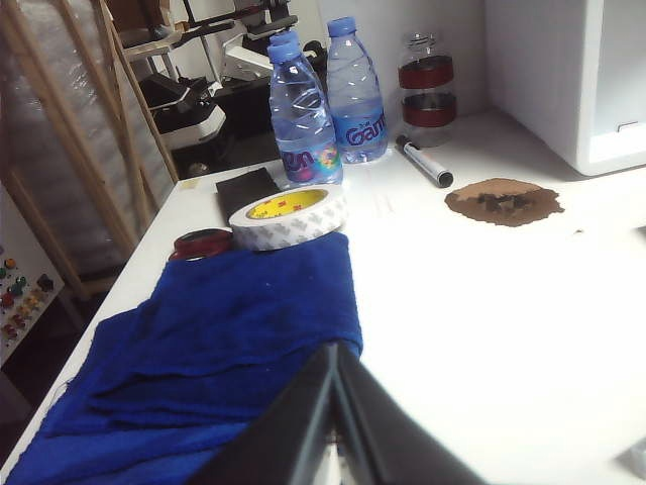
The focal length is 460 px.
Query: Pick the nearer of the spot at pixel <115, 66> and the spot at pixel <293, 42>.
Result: spot at pixel <293, 42>
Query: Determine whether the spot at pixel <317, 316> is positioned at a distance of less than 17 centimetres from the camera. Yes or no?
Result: no
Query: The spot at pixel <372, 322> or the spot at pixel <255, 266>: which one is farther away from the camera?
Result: spot at pixel <255, 266>
